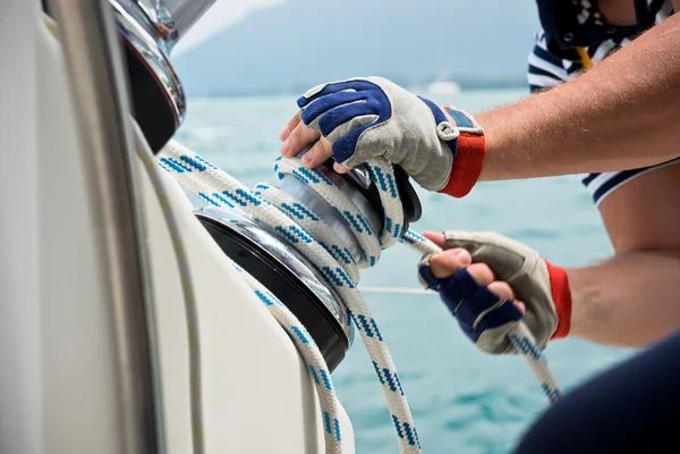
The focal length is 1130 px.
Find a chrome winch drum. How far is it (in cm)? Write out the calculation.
Pixel: (299, 268)
Edges: (270, 291), (401, 170)
Size in pixels = sqrt((401 - 270)^2 + (291 - 170)^2) = 178 px
Physical size: about 13.6 cm
Distance from the camera = focal length * physical size / size in pixels = 1130 * 13.6 / 178 = 86.3 cm
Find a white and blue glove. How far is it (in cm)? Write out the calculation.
Pixel: (394, 132)
Edges: (299, 100), (483, 159)
Size in pixels = sqrt((483 - 299)^2 + (159 - 100)^2) = 193 px
Physical size: about 17.0 cm
Distance from the camera = focal length * physical size / size in pixels = 1130 * 17.0 / 193 = 99.5 cm
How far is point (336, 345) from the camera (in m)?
0.89
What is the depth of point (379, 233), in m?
0.95
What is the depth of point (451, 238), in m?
1.25
